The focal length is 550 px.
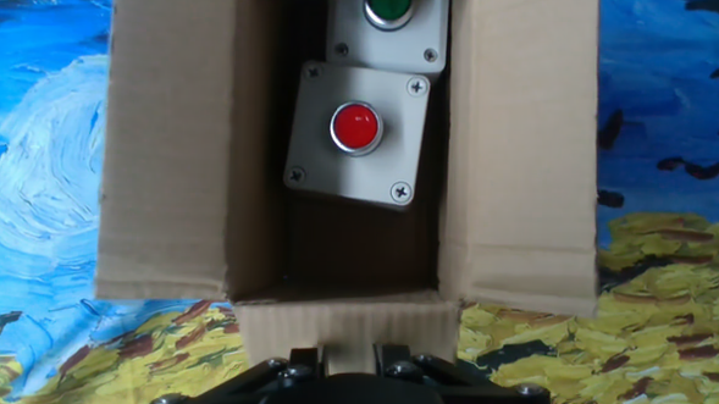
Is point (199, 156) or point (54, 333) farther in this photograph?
point (54, 333)

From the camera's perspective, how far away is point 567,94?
22.6 cm

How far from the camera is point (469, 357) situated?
0.384 metres

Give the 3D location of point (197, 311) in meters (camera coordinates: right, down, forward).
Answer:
(-0.115, 0.078, 0.393)

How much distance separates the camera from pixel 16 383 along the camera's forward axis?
39.5cm

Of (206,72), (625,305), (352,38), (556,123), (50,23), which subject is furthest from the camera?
(50,23)

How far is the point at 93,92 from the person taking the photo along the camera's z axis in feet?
1.327

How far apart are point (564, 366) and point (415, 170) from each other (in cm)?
18.6

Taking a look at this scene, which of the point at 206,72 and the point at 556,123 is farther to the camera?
the point at 206,72

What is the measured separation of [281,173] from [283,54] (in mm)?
74

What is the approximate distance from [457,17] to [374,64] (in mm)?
52

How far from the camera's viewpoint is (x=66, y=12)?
0.410 m

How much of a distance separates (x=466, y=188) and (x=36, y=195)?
32.2cm

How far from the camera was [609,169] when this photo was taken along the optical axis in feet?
1.256

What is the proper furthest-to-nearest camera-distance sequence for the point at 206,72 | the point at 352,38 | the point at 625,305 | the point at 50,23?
the point at 50,23
the point at 625,305
the point at 352,38
the point at 206,72

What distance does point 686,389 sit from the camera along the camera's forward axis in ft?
1.224

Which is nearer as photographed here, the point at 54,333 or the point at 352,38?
the point at 352,38

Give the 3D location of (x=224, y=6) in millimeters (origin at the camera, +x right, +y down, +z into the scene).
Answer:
(-62, -89, 252)

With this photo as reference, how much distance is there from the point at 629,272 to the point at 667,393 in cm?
8.4

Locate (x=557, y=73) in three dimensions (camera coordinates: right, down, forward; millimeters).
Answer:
(82, -53, 229)

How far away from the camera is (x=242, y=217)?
0.267 meters

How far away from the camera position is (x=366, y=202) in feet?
1.004

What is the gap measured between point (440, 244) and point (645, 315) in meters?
0.152
